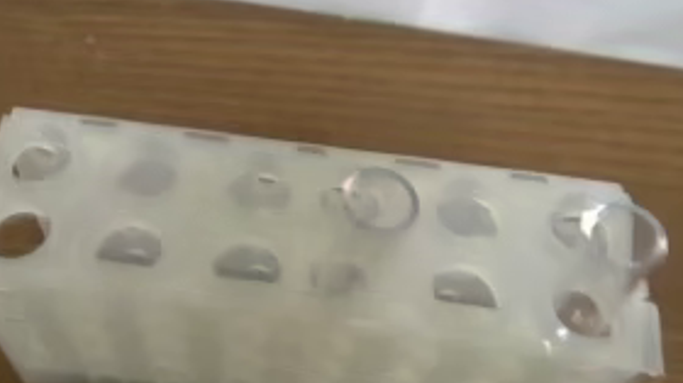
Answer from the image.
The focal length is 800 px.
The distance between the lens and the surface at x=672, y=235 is 13.3 in.
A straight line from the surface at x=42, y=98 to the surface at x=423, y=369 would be 8.3 in long.
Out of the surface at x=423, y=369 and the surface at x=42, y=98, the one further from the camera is the surface at x=42, y=98.
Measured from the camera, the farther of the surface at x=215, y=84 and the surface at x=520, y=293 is the surface at x=215, y=84.
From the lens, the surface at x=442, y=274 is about 8.2 in away.
